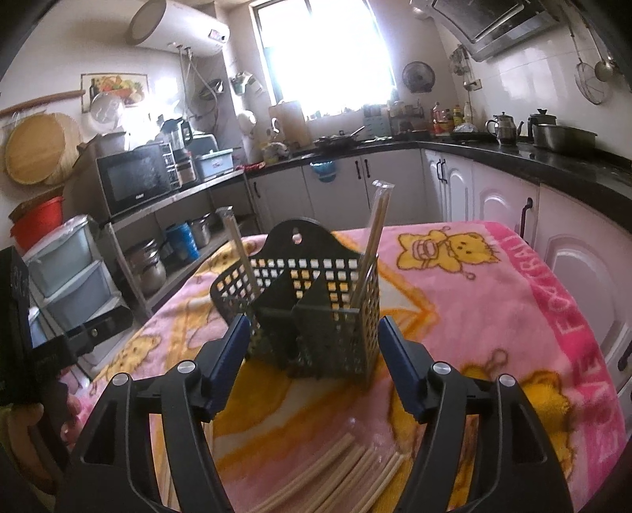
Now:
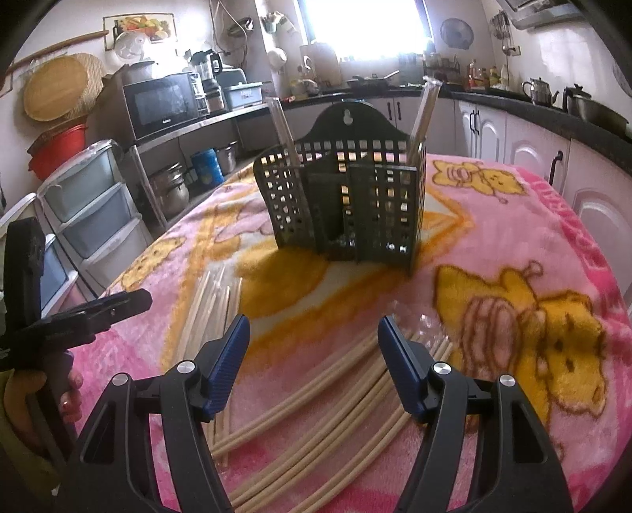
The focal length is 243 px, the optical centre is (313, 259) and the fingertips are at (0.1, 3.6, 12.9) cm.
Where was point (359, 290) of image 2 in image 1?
[318, 410]
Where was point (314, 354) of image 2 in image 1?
[280, 469]
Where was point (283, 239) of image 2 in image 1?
[249, 353]
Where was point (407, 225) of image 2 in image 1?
[358, 353]
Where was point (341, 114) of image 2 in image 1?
[290, 233]
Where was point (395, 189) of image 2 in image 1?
[341, 326]
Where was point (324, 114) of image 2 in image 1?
[275, 230]
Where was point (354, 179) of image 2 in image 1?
[302, 317]
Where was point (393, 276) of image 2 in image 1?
[351, 392]
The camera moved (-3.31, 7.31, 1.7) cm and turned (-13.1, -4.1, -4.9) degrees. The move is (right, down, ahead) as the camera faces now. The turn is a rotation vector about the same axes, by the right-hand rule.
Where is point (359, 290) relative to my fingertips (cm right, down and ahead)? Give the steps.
In image 1: (318, 410)
Lens distortion: too large to triangulate
Estimated depth ≈ 22.9 cm
Right of the camera = (x − centre x) × depth ÷ focal length = (359 − 313) × 22.9 ÷ 243 = 4.3 cm
Down from the camera = (y − centre y) × depth ÷ focal length = (290 − 259) × 22.9 ÷ 243 = 2.9 cm
From the fingertips = (right, down, depth) − fingertips = (4.3, 2.9, 22.9) − (0.1, 3.6, 12.9) = (4.2, -0.7, 10.0) cm
Would the fingertips close on that exact spot? no
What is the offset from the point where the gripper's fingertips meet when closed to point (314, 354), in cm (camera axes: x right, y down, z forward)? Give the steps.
In image 1: (280, 469)
Lens distortion: too large to triangulate
Estimated depth ≈ 18.4 cm
Right of the camera ≈ 0.0 cm
Down from the camera ≈ 7.6 cm
From the fingertips = (right, down, depth) − fingertips = (0.0, 7.6, 18.4) − (0.1, 3.6, 12.9) = (-0.1, 4.0, 5.5) cm
Would the fingertips close on that exact spot? no
